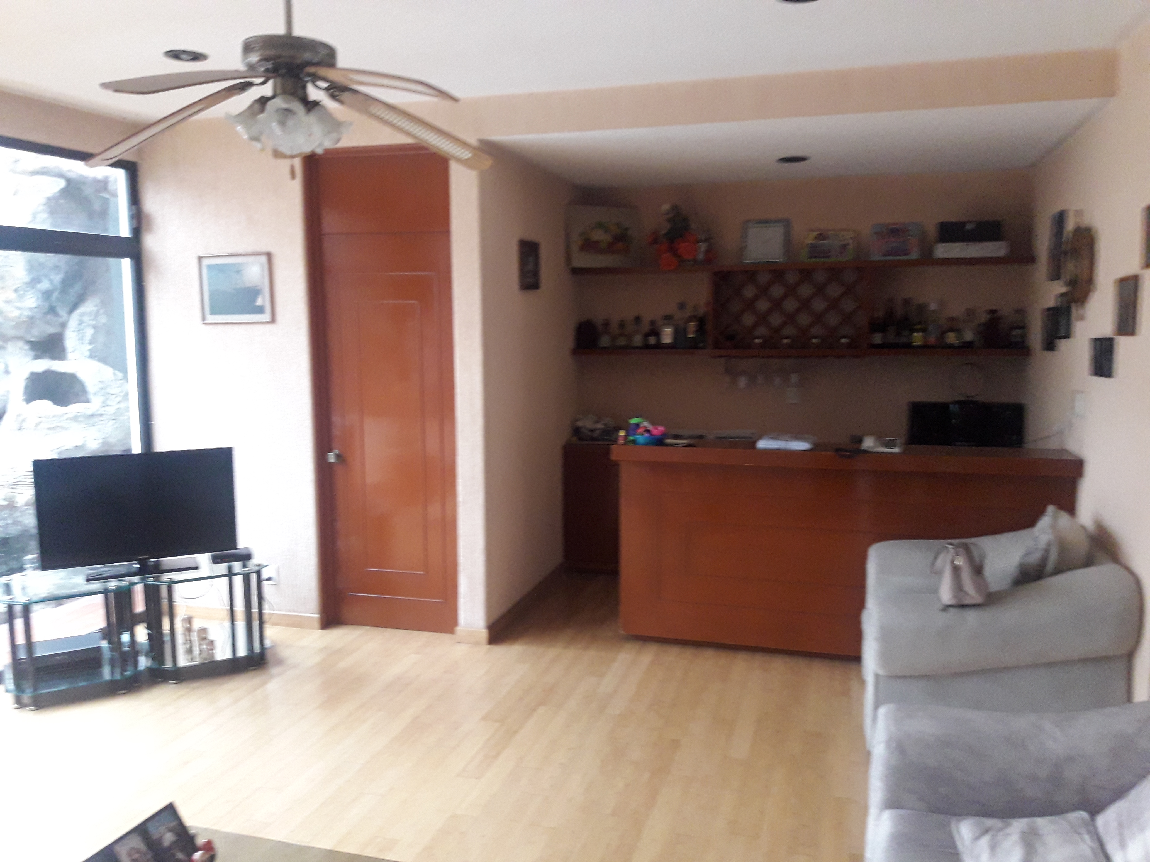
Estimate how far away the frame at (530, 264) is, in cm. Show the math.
Edge pixels: (529, 240), (529, 290)
Actual size ≈ 28.0 cm
Apparent size = 290 − 240 = 50 px
Focal length ≈ 930 px
Depth = focal length × actual size ÷ apparent size = 930 × 28.0 ÷ 50 = 520.8 cm
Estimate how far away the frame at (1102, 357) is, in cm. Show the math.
Edge pixels: (1103, 336), (1101, 377)
Actual size ≈ 16.7 cm
Apparent size = √((1103 − 1101)² + (377 − 336)²) = 41 px
Depth = focal length × actual size ÷ apparent size = 930 × 16.7 ÷ 41 = 378.8 cm
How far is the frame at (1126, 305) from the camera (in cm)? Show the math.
Edge pixels: (1127, 276), (1126, 335)
Actual size ≈ 22.2 cm
Apparent size = √((1127 − 1126)² + (335 − 276)²) = 59 px
Depth = focal length × actual size ÷ apparent size = 930 × 22.2 ÷ 59 = 349.9 cm
